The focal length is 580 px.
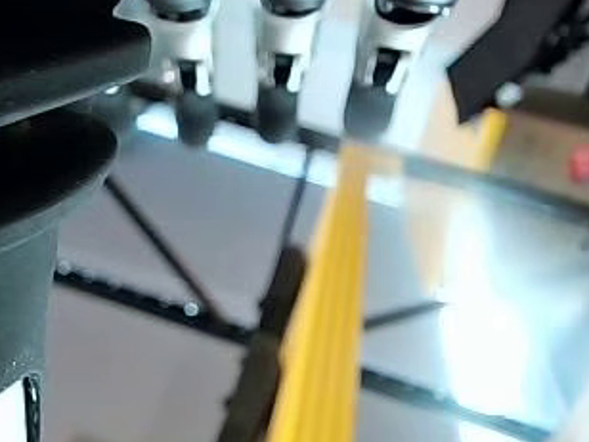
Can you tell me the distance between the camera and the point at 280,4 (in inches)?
5.75

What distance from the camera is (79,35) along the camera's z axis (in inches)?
2.24

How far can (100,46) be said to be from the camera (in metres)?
0.06

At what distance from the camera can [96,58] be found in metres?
0.06
